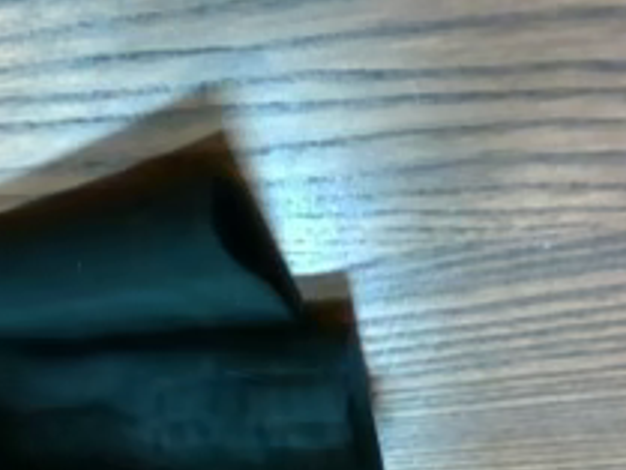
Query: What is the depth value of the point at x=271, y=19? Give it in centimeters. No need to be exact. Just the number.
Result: 18
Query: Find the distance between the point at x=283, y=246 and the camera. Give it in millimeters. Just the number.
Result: 208
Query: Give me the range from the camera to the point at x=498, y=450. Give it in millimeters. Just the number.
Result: 243
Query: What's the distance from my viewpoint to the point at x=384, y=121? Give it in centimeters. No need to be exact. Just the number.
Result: 19
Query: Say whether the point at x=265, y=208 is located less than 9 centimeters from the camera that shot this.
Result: No
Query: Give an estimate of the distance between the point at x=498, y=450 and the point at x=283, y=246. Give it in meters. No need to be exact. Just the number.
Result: 0.08
